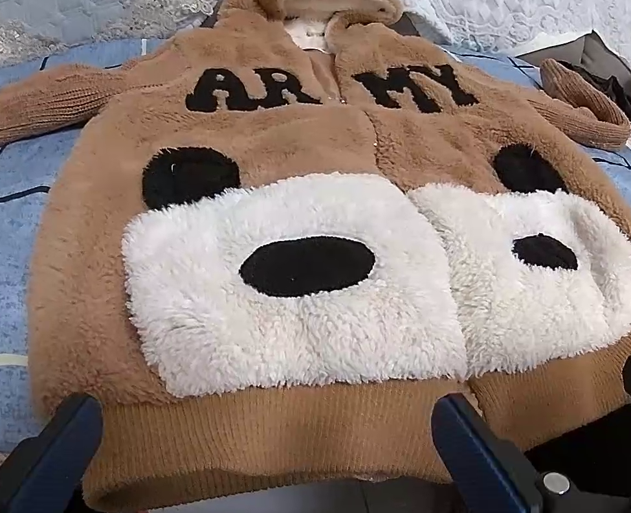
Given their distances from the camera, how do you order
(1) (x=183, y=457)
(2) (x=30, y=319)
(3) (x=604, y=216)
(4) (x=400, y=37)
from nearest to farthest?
(1) (x=183, y=457) → (2) (x=30, y=319) → (3) (x=604, y=216) → (4) (x=400, y=37)

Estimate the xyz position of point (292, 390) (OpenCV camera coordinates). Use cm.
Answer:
(-0.9, 5.7, 16.4)

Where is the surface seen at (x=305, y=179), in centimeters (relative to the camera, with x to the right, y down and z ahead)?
(-0.6, -4.8, 24.4)

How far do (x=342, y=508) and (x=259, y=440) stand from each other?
1.476 feet

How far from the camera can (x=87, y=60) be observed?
450 millimetres

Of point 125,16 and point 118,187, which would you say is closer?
point 118,187

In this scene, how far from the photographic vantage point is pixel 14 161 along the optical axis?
0.990 feet

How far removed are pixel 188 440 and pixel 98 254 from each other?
0.359 ft

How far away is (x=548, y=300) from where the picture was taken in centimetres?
20.7

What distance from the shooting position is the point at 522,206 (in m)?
0.276

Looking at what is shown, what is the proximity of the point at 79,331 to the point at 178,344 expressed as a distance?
0.047m

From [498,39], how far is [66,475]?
83.3 cm

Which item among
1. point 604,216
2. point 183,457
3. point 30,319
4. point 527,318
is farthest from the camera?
point 604,216

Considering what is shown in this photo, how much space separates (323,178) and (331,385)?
0.425ft

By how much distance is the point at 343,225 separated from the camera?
0.215 metres

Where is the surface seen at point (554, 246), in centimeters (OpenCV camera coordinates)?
(17.1, -0.9, 24.9)

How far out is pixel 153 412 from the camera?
144mm

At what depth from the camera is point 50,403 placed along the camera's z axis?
13.1cm

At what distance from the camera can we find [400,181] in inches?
11.36

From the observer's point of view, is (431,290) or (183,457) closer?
(183,457)

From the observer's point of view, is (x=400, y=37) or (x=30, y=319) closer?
(x=30, y=319)

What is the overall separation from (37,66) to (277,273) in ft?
1.817

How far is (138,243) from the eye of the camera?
0.196 metres
